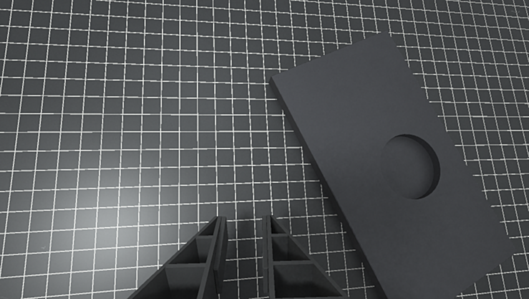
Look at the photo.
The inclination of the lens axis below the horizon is 74 degrees.
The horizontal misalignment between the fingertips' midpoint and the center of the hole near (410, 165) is 12.7 centimeters.
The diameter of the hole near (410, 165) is 4.7 centimeters.
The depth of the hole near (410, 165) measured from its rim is 0.7 centimeters.
